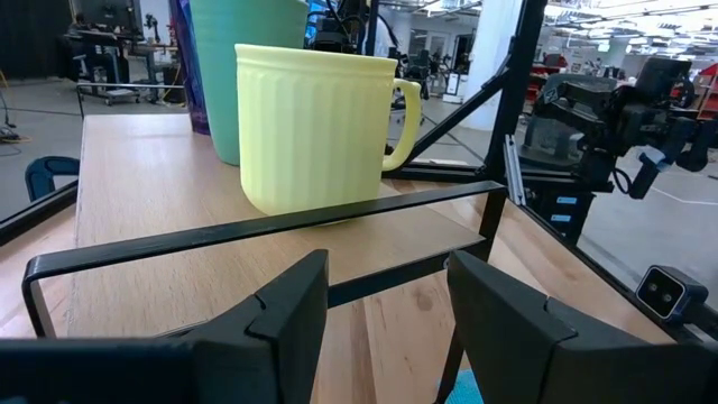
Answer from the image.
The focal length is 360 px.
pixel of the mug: (320, 124)
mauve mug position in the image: Not in this picture
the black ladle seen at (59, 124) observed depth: Not in this picture
